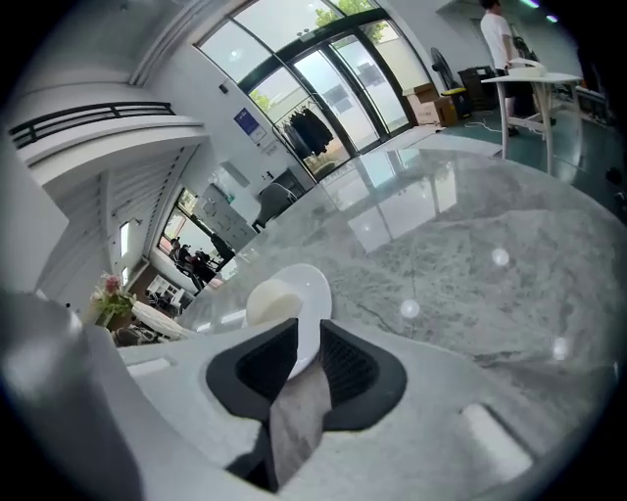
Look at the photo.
Let me know how far beyond the point at x=374, y=219 the point at x=242, y=297 sits along the viewing direction. (in mm) About 94 millimetres.
Let me know how far beyond the plate located at x=312, y=287 the point at x=261, y=192 sits along the viewing direction. (in mm) About 2581 millimetres.
Let me know how far beyond the point at x=326, y=250 the point at x=277, y=155 sits along the viewing direction. (in mm) About 2282 millimetres.
Let me know how far beyond the point at x=446, y=224 the point at x=219, y=308 sits along the viewing direction. (in mm) About 217 millimetres.
What is the direct line distance between the point at x=242, y=297 and the plate located at x=312, y=287 (mm)? Looks like 200 millimetres.
